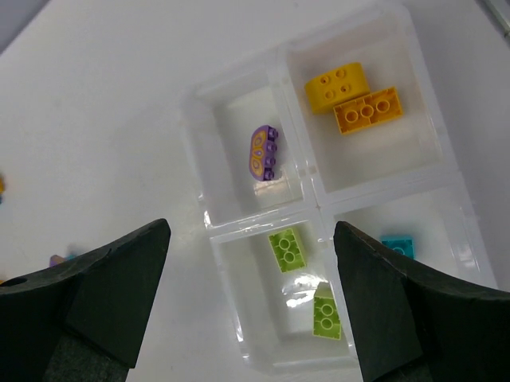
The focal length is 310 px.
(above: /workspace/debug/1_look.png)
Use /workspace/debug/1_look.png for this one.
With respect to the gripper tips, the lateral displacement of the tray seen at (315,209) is 0.054 m to the right.
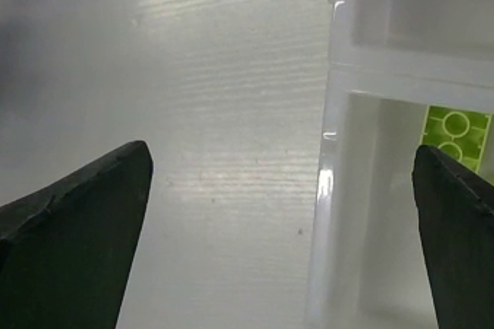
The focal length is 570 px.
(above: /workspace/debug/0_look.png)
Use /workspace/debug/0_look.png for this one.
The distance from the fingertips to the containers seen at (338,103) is 0.097 m.
